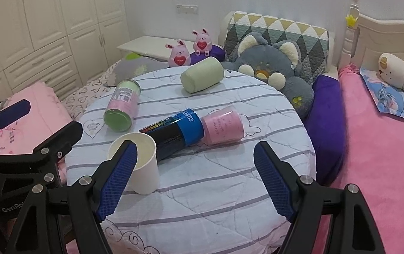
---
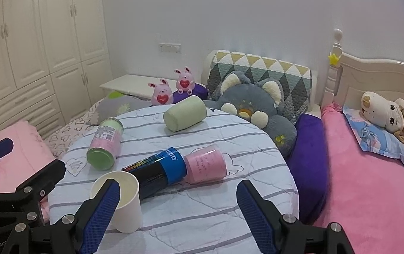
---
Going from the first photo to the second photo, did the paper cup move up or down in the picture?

Down

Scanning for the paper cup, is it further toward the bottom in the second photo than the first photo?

Yes

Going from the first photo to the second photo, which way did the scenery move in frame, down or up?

Down

